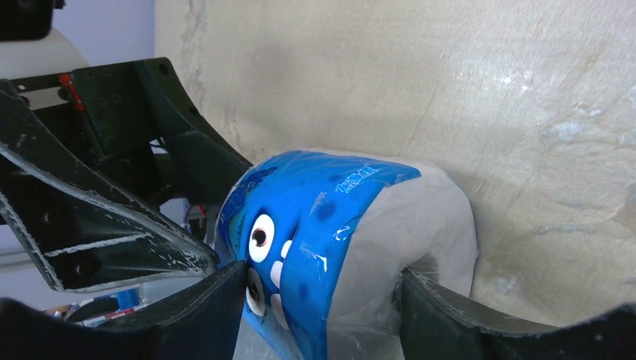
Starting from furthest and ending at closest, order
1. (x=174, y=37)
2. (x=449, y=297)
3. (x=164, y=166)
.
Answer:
(x=174, y=37) → (x=164, y=166) → (x=449, y=297)

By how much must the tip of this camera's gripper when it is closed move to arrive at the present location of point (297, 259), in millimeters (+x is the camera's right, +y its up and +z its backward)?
(-7, 9, 28)

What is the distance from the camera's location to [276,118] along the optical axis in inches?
12.29

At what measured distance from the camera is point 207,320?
3.46 inches

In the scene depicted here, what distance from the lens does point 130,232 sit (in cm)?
15.1

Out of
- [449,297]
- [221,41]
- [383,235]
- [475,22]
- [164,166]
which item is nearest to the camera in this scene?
[449,297]

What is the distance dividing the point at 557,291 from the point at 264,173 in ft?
0.481

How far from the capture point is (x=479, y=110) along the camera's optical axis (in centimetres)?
16.8

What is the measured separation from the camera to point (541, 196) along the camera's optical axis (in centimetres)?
15.0

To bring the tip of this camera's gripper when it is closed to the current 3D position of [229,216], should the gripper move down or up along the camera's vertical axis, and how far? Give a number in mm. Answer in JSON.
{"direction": "up", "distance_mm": 21}

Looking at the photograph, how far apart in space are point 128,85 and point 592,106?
0.787 ft

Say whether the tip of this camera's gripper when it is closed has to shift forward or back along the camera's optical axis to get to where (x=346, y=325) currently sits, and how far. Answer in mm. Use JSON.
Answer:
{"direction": "back", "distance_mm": 35}

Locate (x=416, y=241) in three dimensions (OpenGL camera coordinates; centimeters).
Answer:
(3.7, -2.3, -12.8)

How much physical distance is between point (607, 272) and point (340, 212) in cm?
11.8

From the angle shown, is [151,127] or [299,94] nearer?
[151,127]

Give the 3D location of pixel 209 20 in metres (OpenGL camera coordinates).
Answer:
(-0.144, 0.206, -0.407)

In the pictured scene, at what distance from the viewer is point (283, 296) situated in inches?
4.77

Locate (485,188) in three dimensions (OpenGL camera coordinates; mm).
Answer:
(85, -2, -169)

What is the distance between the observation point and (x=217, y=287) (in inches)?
3.99

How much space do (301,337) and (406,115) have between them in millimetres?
143

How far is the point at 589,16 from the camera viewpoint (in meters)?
0.132

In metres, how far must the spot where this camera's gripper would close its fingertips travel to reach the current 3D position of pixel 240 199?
0.047

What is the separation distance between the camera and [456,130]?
179 millimetres

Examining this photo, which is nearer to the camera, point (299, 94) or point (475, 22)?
point (475, 22)

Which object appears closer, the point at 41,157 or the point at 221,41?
the point at 41,157

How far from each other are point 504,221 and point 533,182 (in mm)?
24

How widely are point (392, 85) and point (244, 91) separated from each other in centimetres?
19.9
